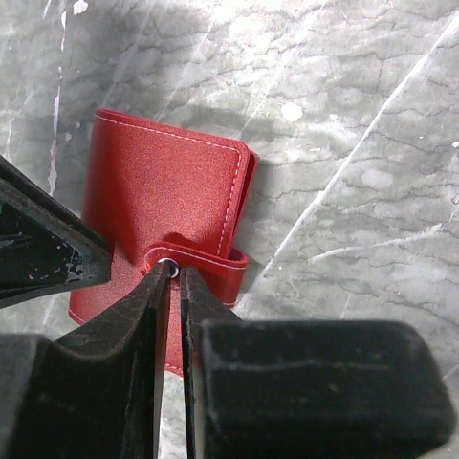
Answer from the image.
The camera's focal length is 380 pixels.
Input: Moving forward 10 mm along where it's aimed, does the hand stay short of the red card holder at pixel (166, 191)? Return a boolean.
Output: true
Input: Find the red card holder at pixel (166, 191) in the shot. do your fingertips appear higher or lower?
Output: lower
